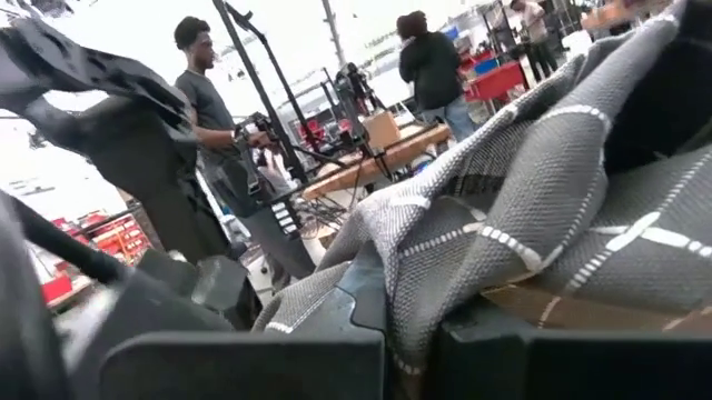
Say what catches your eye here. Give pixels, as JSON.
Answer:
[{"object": "cloth", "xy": [534, 211]}]

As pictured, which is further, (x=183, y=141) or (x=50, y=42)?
(x=183, y=141)

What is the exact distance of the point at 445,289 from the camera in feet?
0.23

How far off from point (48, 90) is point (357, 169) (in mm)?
1528

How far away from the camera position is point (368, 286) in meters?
0.07

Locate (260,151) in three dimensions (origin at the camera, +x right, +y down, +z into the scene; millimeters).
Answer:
(-491, -254, 1902)

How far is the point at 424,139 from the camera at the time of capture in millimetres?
1719

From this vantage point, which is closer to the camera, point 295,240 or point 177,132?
point 177,132

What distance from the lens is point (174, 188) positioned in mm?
302

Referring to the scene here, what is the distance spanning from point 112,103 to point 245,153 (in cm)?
161.4

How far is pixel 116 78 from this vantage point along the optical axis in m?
0.26

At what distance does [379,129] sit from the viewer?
1.87 m

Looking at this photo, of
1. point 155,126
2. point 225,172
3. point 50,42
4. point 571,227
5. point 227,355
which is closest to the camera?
point 227,355

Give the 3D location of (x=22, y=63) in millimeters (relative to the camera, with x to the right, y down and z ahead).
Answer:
(-183, -75, 197)

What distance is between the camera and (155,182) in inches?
11.75

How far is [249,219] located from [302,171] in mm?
407

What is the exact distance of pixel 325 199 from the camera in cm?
182.5

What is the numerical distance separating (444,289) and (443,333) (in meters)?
0.01
